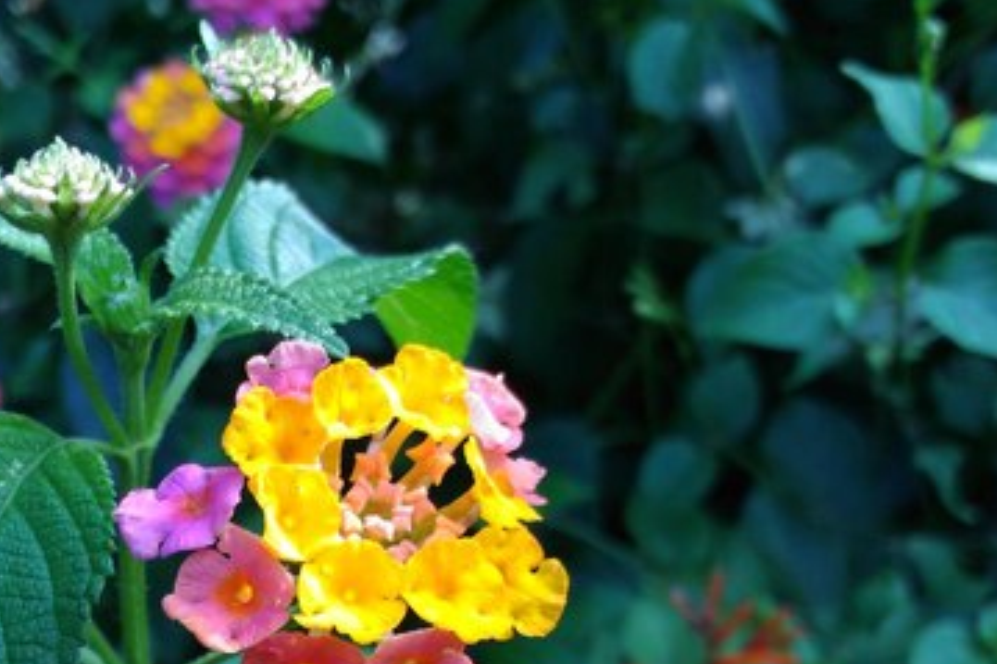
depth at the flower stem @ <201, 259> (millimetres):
168
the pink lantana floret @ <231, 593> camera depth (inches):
6.1
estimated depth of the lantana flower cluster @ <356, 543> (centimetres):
15.0
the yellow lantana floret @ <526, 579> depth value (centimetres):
15.8
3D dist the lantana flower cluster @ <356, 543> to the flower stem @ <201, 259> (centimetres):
3.0
